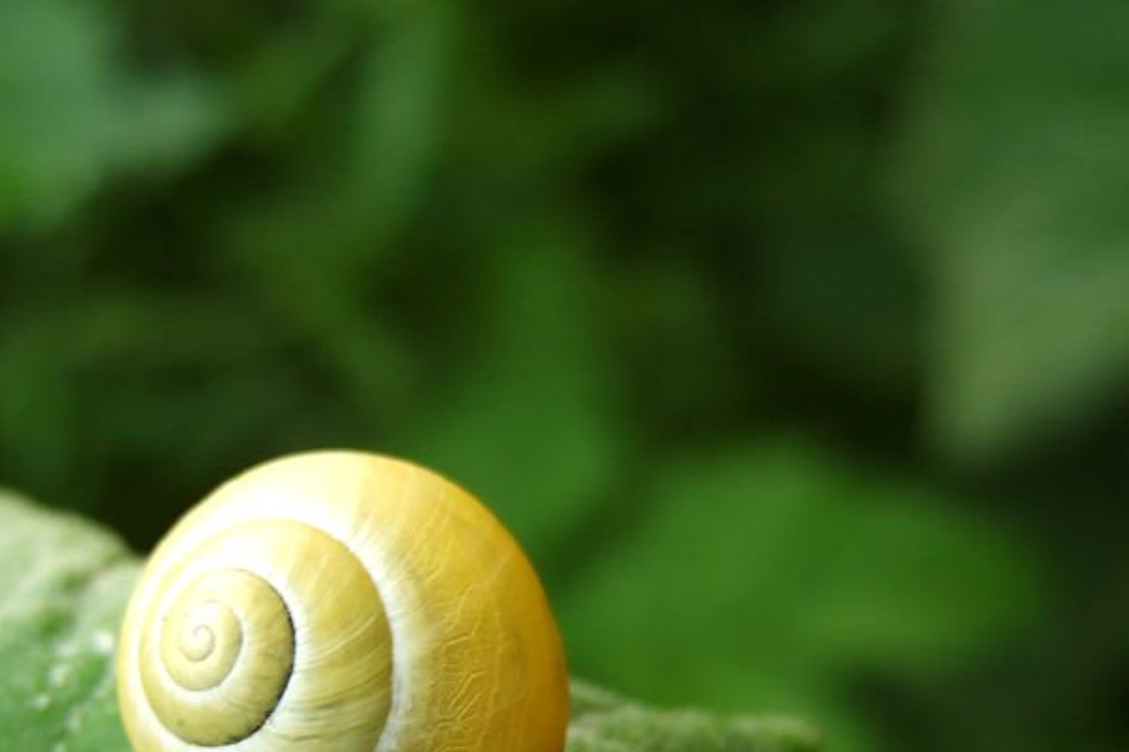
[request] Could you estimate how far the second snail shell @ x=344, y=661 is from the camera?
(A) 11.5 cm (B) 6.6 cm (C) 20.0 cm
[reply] A
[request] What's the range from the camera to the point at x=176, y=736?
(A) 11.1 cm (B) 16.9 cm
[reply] A
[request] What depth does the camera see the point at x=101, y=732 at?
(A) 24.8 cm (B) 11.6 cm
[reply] B
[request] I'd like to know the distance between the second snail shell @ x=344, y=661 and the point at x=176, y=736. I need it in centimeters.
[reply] 0.8 cm
